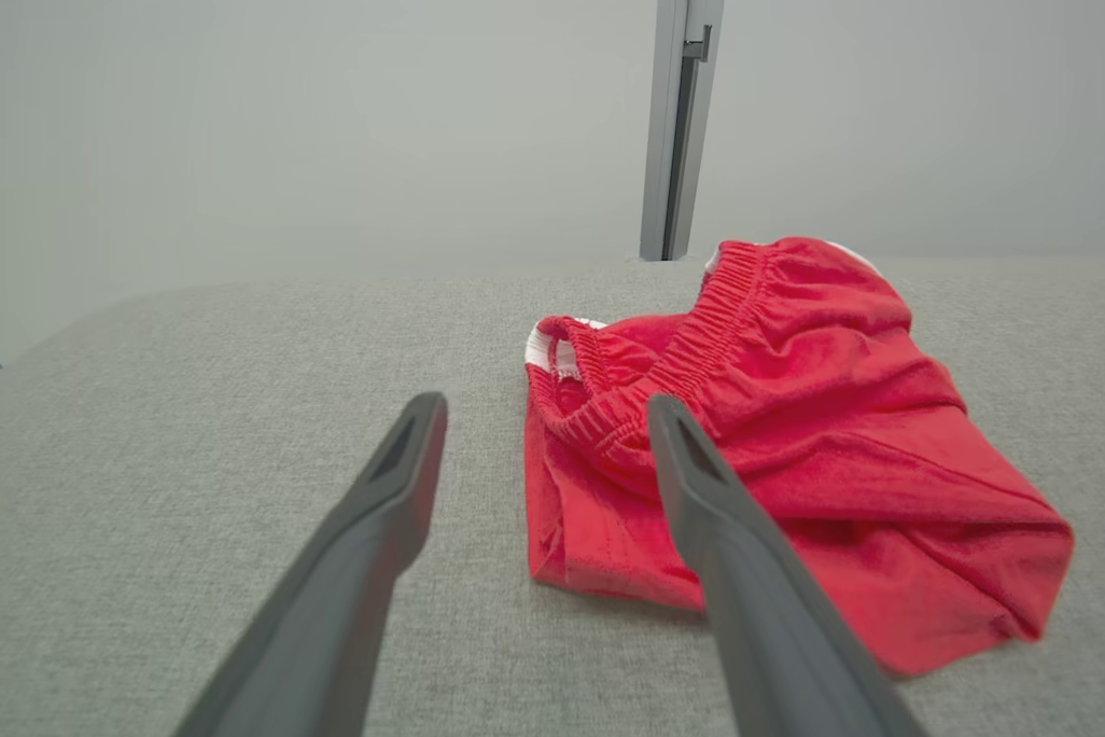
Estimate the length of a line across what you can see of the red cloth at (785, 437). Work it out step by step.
Real size ≈ 18.3 cm
Endpoints: (527, 371), (1050, 505)
Size in the image = √((1050 - 527)² + (505 - 371)²) = 540 px
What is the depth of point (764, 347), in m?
0.18
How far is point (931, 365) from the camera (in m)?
0.19
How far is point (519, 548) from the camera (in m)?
0.19
